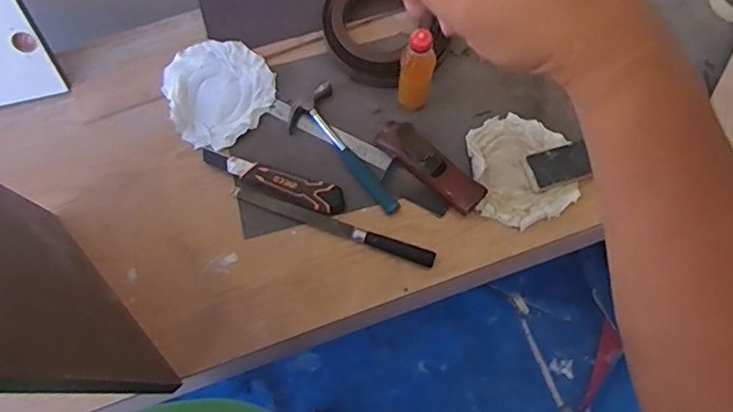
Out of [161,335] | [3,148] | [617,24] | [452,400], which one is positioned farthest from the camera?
[452,400]

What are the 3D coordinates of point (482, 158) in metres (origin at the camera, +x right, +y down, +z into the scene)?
(0.179, -0.073, 0.895)

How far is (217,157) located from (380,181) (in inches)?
10.27

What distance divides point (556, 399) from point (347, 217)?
809 mm

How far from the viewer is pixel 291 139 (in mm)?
938

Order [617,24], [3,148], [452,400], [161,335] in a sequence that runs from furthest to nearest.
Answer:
1. [452,400]
2. [3,148]
3. [161,335]
4. [617,24]

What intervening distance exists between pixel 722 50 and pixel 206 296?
91.1cm

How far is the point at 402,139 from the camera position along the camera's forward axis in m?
0.876

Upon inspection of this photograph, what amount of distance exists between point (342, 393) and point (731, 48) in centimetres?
103.8

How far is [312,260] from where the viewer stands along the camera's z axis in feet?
2.855

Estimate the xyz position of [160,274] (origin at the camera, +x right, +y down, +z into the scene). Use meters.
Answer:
(-0.311, 0.103, 0.875)

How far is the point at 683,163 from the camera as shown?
24.4 centimetres

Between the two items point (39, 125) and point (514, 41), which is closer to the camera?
point (514, 41)

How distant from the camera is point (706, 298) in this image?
251 millimetres

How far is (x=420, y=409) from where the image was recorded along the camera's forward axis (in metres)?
1.356

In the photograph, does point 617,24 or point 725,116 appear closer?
point 617,24

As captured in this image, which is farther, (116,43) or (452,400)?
(452,400)

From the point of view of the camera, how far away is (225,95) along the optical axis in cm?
94.9

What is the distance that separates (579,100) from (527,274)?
124.8 cm

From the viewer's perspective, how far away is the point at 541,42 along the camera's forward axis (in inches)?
9.50

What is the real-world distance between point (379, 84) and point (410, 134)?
0.492 ft

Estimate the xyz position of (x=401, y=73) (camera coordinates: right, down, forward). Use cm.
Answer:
(5.3, -20.2, 88.0)

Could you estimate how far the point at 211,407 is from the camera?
43.4 centimetres
